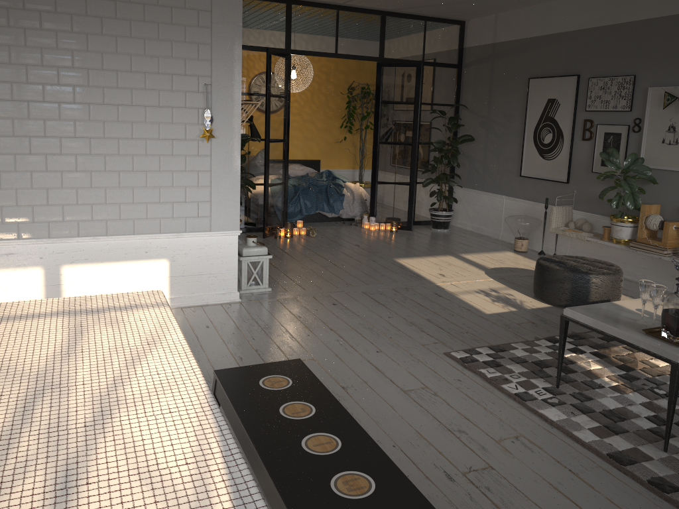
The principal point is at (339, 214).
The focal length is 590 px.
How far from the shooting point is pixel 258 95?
7469 millimetres

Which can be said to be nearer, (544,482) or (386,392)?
(544,482)

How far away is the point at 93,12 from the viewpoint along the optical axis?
160 inches

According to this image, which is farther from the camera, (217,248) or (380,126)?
(380,126)

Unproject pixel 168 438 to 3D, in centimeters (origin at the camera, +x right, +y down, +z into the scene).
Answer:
(-39, 51, 134)

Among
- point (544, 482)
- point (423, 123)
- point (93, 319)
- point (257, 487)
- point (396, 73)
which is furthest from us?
point (423, 123)

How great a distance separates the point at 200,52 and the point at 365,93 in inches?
236

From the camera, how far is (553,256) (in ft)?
17.8

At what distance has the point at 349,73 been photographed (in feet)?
35.4

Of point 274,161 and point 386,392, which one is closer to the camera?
point 386,392

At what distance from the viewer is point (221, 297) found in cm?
479

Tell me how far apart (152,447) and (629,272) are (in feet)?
19.3

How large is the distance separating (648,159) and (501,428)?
399 centimetres

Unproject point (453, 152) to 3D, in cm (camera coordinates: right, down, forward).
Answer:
(155, -85, 797)

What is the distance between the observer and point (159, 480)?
1.19 meters

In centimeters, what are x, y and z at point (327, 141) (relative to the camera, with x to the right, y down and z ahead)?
(-21, -135, 1083)

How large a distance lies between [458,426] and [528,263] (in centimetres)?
396

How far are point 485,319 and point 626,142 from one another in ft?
9.14

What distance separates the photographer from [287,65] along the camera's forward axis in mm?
7495

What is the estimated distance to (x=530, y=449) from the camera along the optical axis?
279 cm

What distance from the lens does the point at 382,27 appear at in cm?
801

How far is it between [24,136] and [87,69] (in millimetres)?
625

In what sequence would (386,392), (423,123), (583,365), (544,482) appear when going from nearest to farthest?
(544,482) → (386,392) → (583,365) → (423,123)
